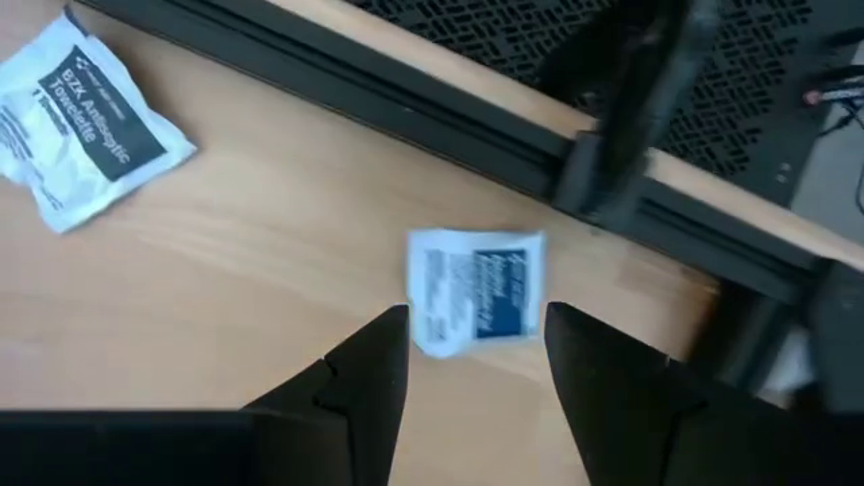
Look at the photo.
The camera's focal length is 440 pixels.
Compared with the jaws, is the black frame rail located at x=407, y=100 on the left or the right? left
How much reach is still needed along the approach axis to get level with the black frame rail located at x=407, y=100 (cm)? 5.0 cm
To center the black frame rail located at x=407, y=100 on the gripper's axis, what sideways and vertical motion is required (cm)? left: 1.9 cm / up: 5.0 cm
